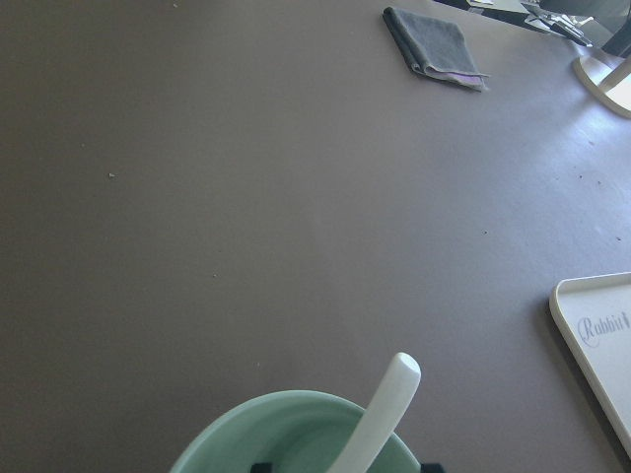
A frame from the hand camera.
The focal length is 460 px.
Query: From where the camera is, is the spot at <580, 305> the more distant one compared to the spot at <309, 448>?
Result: Yes.
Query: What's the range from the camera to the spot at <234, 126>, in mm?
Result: 375 millimeters.
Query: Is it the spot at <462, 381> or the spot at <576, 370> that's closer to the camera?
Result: The spot at <462, 381>.
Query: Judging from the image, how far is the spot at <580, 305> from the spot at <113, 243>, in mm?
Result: 405 millimeters.
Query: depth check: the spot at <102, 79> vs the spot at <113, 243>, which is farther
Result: The spot at <102, 79>.
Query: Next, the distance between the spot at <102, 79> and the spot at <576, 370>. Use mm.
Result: 447 millimeters.
